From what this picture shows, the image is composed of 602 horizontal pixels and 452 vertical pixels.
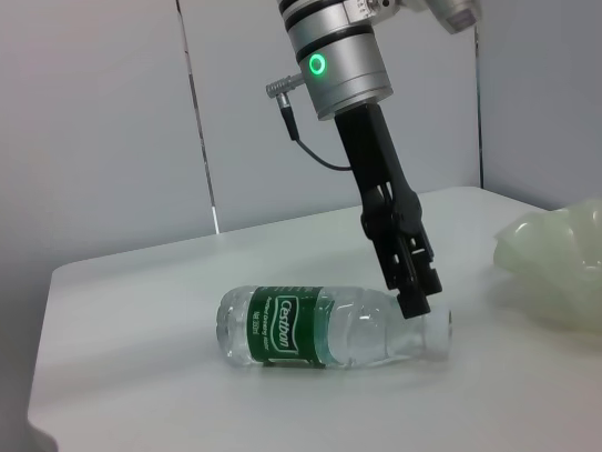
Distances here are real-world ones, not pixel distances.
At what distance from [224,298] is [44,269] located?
0.439m

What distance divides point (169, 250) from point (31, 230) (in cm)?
17.6

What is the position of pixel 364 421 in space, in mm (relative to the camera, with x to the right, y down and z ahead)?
(41, 128, 439)

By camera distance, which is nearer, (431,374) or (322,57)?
(322,57)

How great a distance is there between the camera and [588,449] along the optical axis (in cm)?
38.3

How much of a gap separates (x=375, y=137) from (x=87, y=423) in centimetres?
28.5

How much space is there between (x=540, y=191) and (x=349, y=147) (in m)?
0.526

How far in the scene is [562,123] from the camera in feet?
2.626

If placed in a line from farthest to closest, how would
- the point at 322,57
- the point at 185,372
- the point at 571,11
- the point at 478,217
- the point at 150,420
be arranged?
the point at 478,217 > the point at 571,11 > the point at 185,372 > the point at 150,420 > the point at 322,57

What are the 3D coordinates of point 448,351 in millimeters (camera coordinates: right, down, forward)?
(107, 91, 485)

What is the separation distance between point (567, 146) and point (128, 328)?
1.773ft

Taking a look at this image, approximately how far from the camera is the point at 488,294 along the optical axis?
61.0cm

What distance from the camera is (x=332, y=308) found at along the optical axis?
0.497 metres

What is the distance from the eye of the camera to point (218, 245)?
862 millimetres

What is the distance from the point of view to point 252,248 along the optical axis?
83.9 cm

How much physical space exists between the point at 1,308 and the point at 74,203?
167mm

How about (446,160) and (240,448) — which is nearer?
(240,448)

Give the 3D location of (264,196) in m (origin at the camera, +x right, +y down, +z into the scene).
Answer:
(-0.051, -0.042, 0.946)

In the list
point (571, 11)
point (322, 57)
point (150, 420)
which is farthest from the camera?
point (571, 11)

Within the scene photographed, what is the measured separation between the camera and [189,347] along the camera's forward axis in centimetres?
58.3

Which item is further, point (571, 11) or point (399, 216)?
point (571, 11)

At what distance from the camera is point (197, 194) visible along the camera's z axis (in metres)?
0.921

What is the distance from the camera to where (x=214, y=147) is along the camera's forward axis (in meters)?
0.912
